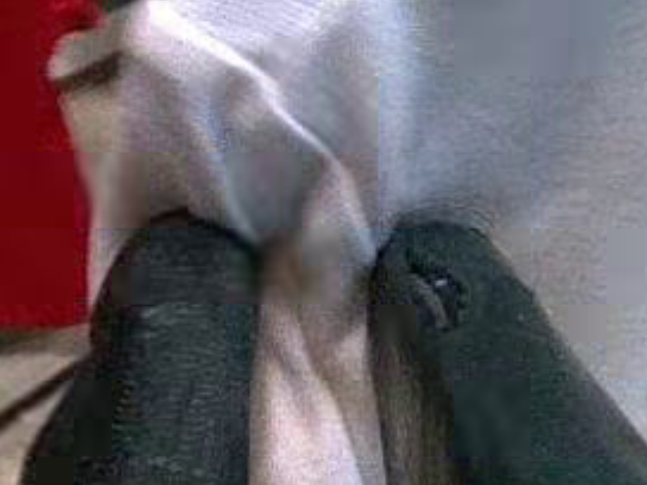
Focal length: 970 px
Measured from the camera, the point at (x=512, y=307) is 7.8cm away.
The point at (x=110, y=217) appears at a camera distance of 9.5cm.
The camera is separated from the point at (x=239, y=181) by 8.4cm.
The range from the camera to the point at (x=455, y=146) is 9.4cm.
